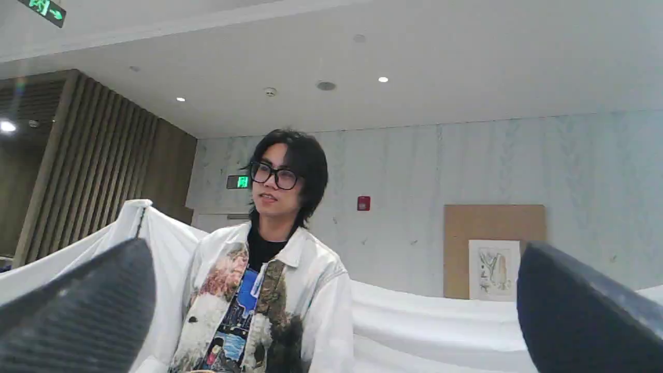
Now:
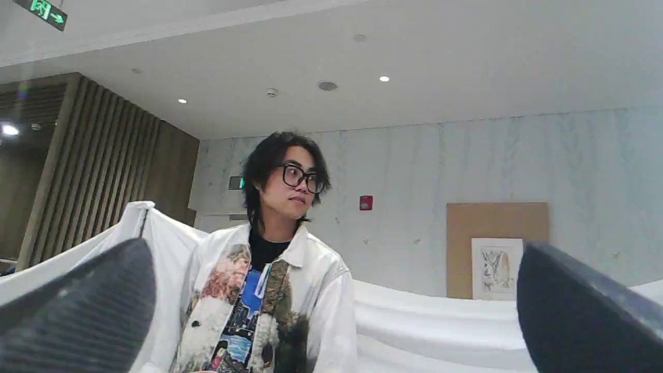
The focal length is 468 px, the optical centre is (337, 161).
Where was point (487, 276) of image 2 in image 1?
[484, 278]
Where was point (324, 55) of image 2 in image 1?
[323, 55]
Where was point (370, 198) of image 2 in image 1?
[367, 198]
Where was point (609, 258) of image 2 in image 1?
[606, 261]
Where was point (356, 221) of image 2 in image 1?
[354, 222]
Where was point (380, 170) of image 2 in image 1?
[378, 170]
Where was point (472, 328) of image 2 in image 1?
[469, 330]
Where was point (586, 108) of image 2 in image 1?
[584, 111]
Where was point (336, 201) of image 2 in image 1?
[334, 202]
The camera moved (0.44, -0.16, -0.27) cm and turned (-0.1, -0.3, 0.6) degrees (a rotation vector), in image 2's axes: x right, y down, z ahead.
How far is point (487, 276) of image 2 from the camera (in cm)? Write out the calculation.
In image 1: (484, 278)
Lens distortion: small
Corrected for the turn = (484, 278) rotated by (0.1, 0.3, -0.6) degrees = (488, 276)
Parallax in x = 488 - 487 = 1 px, too small to triangulate
Depth ≈ 349.4 cm
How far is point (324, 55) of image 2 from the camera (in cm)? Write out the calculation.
In image 1: (323, 55)
Lens distortion: small
Corrected for the turn = (323, 55) rotated by (0.1, 0.3, -0.6) degrees = (324, 54)
Parallax in y = 54 - 55 = -1 px, too small to triangulate
Depth ≈ 335.8 cm
